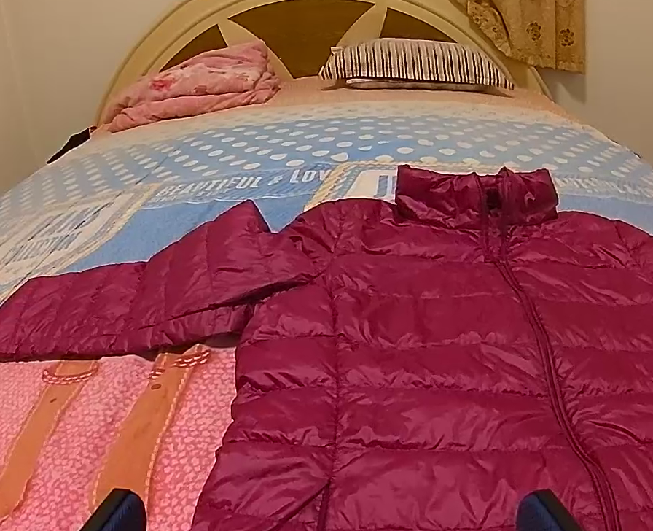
In this picture, how far from the camera is the striped pillow seen at (417, 62) in mm? Close to 1440 millimeters.
Say which is more distant from the camera: point (22, 230) or point (411, 82). Point (411, 82), it's more distant.
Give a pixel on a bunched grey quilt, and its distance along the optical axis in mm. I can't spot any bunched grey quilt.
What's the z-distance of point (326, 315) from the camera in mm? It's about 342 millimeters away.
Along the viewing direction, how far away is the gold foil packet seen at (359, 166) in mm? I can't spot any gold foil packet.
